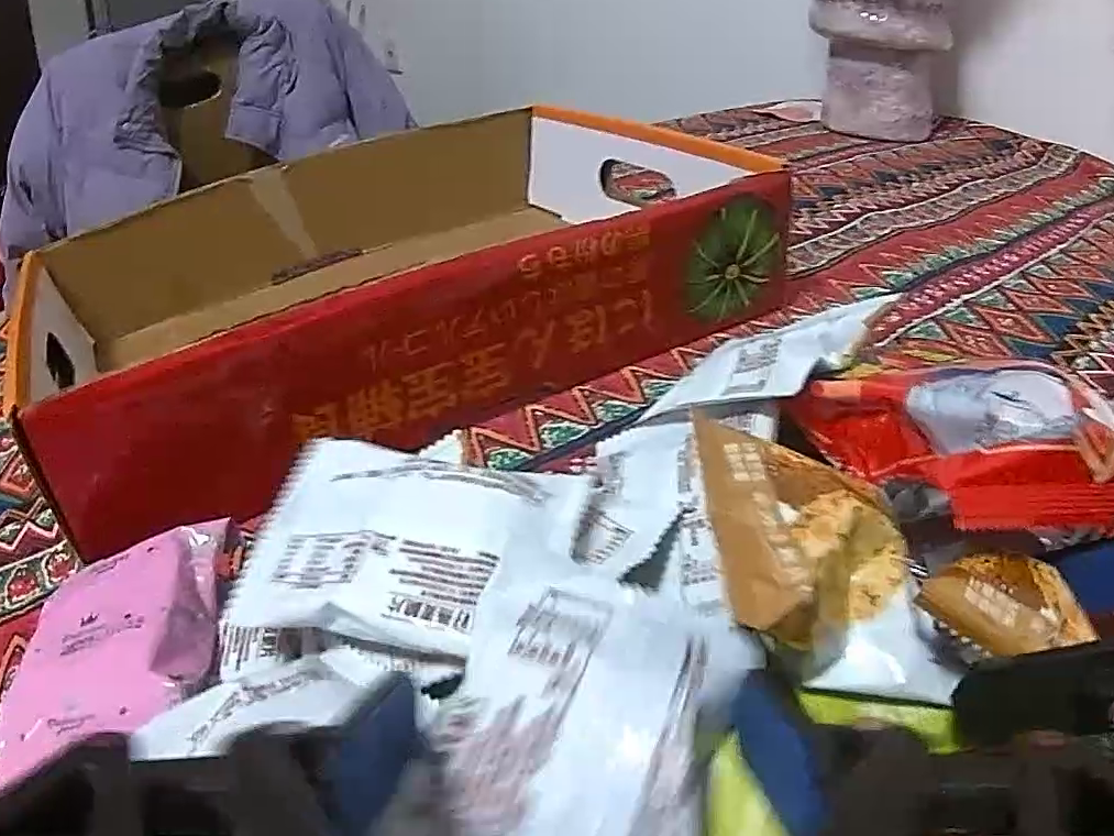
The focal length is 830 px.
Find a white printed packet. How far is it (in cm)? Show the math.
Location: (578, 730)
Edges: (447, 700), (699, 804)
Size in the image = sqrt((699 - 447)**2 + (804 - 700)**2) = 273 px
Real size ~ 5.0 cm
Distance = focal length * real size / size in the image = 830 * 5.0 / 273 = 15.2 cm
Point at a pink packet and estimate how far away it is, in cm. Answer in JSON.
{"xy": [121, 647], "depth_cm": 18.6}
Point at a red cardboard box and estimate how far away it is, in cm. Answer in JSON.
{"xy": [396, 289], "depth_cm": 26.4}
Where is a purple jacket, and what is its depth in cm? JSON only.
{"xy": [90, 160], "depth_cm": 90.9}
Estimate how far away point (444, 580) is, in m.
0.181
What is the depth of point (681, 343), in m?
0.355
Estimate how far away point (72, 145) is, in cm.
89.7
